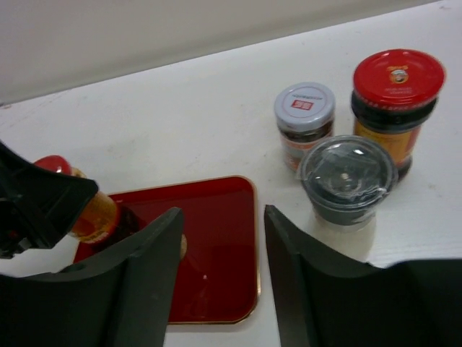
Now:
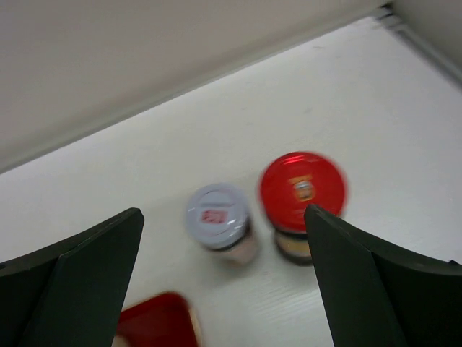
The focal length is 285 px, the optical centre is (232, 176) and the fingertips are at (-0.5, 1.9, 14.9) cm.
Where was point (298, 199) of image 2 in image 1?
[391, 80]
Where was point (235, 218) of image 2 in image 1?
[319, 109]
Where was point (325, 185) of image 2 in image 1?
[422, 73]
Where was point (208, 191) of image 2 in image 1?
[301, 86]
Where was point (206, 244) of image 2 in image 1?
[288, 123]
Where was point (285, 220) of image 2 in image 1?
[377, 94]
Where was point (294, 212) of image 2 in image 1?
[387, 89]
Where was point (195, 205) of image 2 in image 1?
[288, 94]
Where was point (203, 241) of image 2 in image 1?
[287, 120]
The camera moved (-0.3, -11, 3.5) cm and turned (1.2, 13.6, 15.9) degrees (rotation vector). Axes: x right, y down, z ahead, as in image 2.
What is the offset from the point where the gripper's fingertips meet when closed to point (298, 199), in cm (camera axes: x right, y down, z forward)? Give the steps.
Match in image 1: (391, 80)
Lens distortion: small
With the camera's turn undone = (391, 80) rotated by (-1.2, -13.6, -15.9) degrees = (284, 67)
Disparity in y = 67 - 199 = -132 px
Pixels from centre = 67 - 176 = -109 px
Depth = (focal length × move down - pixels from centre × move ahead) / disparity = (285 × (-11) - (-109) × 3.5) / (-132) = (-3135 - (-381.5)) / (-132) = -2753.5 / (-132) = 20.9 cm
Right of the camera = (x - centre x) × depth / focal length = (298 - 232) × 20.9 / 285 = 4.8 cm
Down from the camera = (y - centre y) × depth / focal length = (199 - 176) × 20.9 / 285 = 1.7 cm
Offset = (right, down, depth) - fingertips = (4.8, 1.7, 20.9) - (-0.5, 1.9, 14.9) = (5.3, -0.2, 6.0) cm
If I closed now, would that point be between the fingertips? no
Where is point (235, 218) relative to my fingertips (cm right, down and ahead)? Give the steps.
Match in image 1: (319, 109)
Lens distortion: small
With the camera's turn undone = (319, 109) rotated by (-1.2, -13.6, -15.9) degrees = (230, 106)
Disparity in y = 106 - 218 = -112 px
Pixels from centre = 106 - 176 = -70 px
Depth = (focal length × move down - pixels from centre × move ahead) / disparity = (285 × (-11) - (-70) × 3.5) / (-112) = (-3135 - (-245)) / (-112) = -2890 / (-112) = 25.8 cm
Right of the camera = (x - centre x) × depth / focal length = (235 - 232) × 25.8 / 285 = 0.3 cm
Down from the camera = (y - centre y) × depth / focal length = (218 - 176) × 25.8 / 285 = 3.8 cm
Offset = (right, down, depth) - fingertips = (0.3, 3.8, 25.8) - (-0.5, 1.9, 14.9) = (0.8, 1.9, 10.9) cm
If I closed now, would that point be between the fingertips? no
